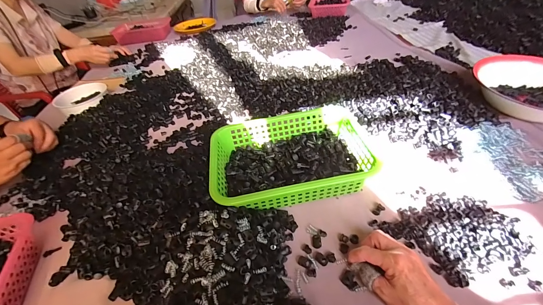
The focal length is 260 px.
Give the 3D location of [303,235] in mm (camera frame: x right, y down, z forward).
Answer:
(54, 140, 446)

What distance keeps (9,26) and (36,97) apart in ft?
0.99

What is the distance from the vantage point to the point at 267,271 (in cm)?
38.5

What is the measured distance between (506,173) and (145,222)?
26.47 inches

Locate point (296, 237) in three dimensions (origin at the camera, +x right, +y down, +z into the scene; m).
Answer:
(0.043, 0.143, 0.444)

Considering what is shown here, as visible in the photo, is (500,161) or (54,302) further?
(500,161)

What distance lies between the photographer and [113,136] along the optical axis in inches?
27.26

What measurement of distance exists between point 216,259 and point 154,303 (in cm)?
11.3

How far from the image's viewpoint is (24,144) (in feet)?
1.90

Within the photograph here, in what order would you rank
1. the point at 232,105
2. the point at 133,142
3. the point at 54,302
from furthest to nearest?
the point at 232,105 > the point at 133,142 > the point at 54,302

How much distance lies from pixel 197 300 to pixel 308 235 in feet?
0.64

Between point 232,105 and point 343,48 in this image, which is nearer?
point 232,105

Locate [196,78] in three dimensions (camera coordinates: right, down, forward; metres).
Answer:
(-0.274, -0.271, 0.967)

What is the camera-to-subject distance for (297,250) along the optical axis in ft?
1.40

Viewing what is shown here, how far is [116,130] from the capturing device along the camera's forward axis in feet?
2.31

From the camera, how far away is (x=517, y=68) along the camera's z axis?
0.71 meters

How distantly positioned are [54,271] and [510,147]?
897 millimetres

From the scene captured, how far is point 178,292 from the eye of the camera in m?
0.36

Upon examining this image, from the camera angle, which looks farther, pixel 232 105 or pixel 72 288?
pixel 232 105

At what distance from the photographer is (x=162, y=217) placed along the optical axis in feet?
1.47

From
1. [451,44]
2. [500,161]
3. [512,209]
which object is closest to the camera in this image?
[512,209]

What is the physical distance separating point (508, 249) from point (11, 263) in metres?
0.74

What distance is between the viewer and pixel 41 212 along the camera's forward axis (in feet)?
1.78
